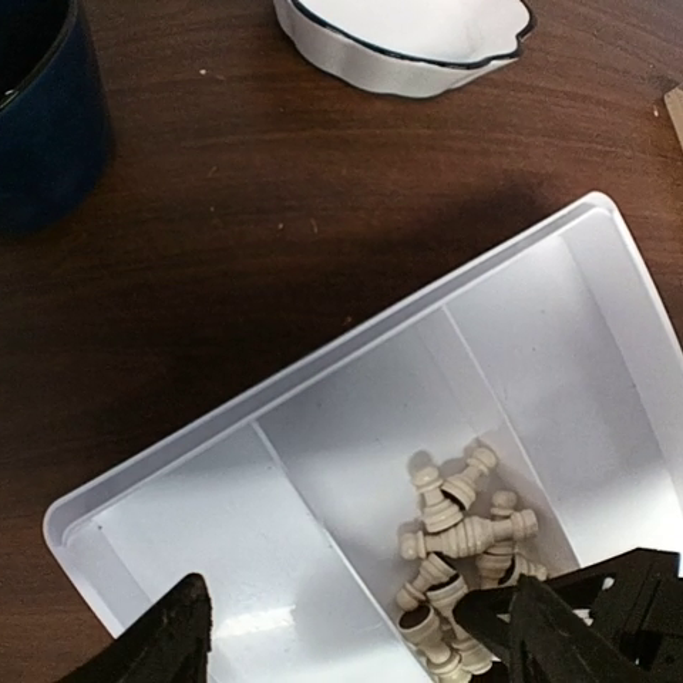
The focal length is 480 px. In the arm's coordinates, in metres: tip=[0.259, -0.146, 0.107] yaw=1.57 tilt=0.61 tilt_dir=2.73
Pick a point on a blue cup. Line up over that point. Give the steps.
Blue cup: pixel (0, 135)
Spot straight below the gripper: (298, 517)
Gap right in the picture ≈ -0.101 m
Gap up in the picture ≈ 0.115 m
Picture right, in the arm's axes = (cos(yaw), sin(yaw)) = (cos(1.57), sin(1.57)) = (0.001, 1.000)
Picture up, in the arm's axes = (-sin(yaw), cos(yaw)) = (-1.000, 0.001)
Move = gap right × picture right + gap up × picture up = -0.101 × (0.001, 1.000) + 0.115 × (-1.000, 0.001) = (-0.115, -0.101) m
New position = tip + move = (0.259, -0.146) + (-0.115, -0.101) = (0.144, -0.247) m
Distance to move = √((-0.115)² + (-0.101)²) = 0.153 m
Lined up to begin with (within 0.02 m)? 0.153 ≥ 0.02, so no
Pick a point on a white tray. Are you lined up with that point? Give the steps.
White tray: pixel (541, 352)
Spot straight below the gripper: (298, 517)
Gap right in the picture ≈ 0.116 m
Gap up in the picture ≈ 0.072 m
Picture right, in the arm's axes = (cos(yaw), sin(yaw)) = (cos(1.57), sin(1.57)) = (0.001, 1.000)
Picture up, in the arm's axes = (-sin(yaw), cos(yaw)) = (-1.000, 0.001)
Move = gap right × picture right + gap up × picture up = 0.116 × (0.001, 1.000) + 0.072 × (-1.000, 0.001) = (-0.072, 0.116) m
New position = tip + move = (0.259, -0.146) + (-0.072, 0.116) = (0.187, -0.030) m
Distance to move = √((-0.072)² + 0.116²) = 0.137 m
Lined up (within 0.02 m)? 0.137 ≥ 0.02, so no
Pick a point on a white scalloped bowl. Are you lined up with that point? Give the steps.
White scalloped bowl: pixel (346, 34)
Spot straight below the gripper: (298, 517)
Gap right in the picture ≈ 0.007 m
Gap up in the picture ≈ 0.194 m
Picture right, in the arm's axes = (cos(yaw), sin(yaw)) = (cos(1.57), sin(1.57)) = (0.001, 1.000)
Picture up, in the arm's axes = (-sin(yaw), cos(yaw)) = (-1.000, 0.001)
Move = gap right × picture right + gap up × picture up = 0.007 × (0.001, 1.000) + 0.194 × (-1.000, 0.001) = (-0.194, 0.007) m
New position = tip + move = (0.259, -0.146) + (-0.194, 0.007) = (0.065, -0.139) m
Distance to move = √((-0.194)² + 0.007²) = 0.194 m
Lined up (within 0.02 m)? 0.194 ≥ 0.02, so no
